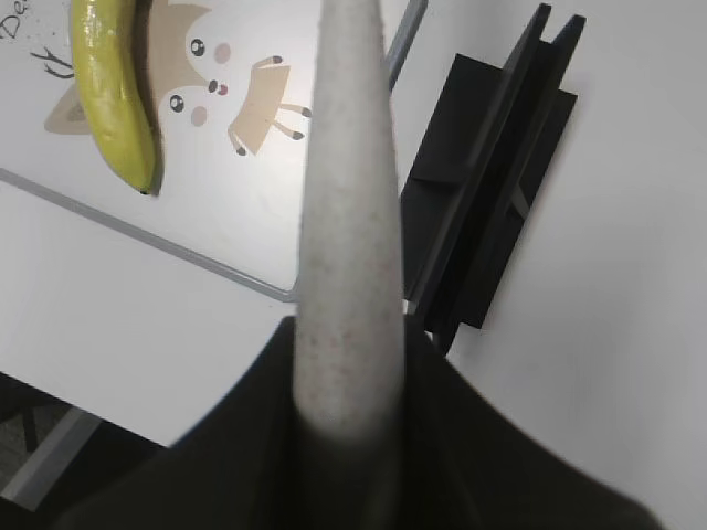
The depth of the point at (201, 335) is 373 mm.
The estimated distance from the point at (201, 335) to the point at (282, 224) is 96 mm.
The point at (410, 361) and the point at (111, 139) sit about 303 mm from each other.
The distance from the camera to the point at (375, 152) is 88 mm.
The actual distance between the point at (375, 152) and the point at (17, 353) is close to 403 mm.
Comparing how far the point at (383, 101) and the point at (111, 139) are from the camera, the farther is the point at (111, 139).
